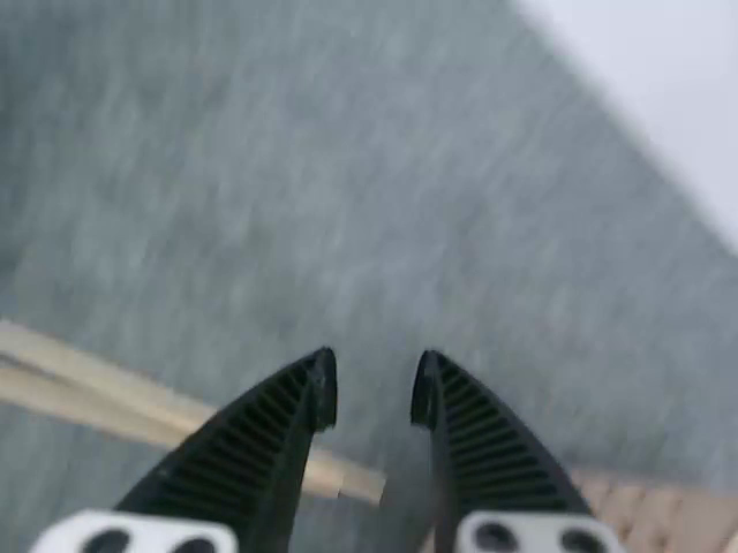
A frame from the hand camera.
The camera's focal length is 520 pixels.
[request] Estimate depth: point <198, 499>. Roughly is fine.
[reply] About 81 mm.
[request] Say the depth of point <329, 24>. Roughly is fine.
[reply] About 335 mm.
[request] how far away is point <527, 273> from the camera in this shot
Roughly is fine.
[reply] About 344 mm.
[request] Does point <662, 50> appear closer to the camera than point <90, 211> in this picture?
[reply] No.
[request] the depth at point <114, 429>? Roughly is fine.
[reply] About 235 mm.
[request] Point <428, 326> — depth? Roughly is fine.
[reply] About 307 mm.
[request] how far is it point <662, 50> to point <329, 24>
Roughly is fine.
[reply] About 243 mm.
